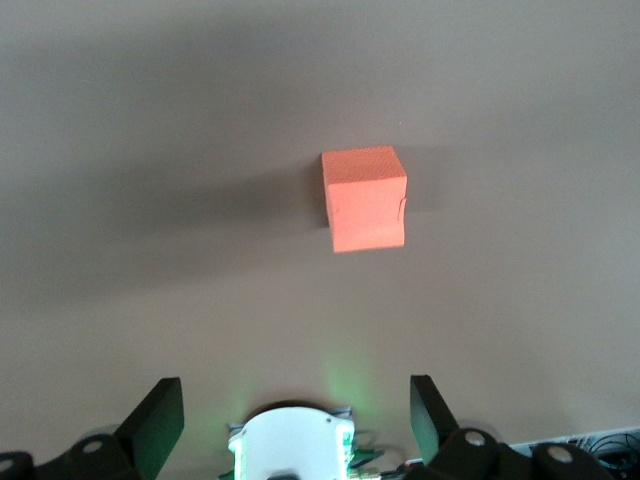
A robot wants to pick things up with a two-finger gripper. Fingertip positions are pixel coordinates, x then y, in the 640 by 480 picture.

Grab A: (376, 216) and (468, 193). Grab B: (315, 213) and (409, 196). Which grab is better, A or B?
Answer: B

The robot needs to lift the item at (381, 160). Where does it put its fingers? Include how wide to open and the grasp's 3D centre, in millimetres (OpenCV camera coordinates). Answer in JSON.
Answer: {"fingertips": [[316, 201], [409, 192]], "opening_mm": 80, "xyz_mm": [34, -38, 331]}

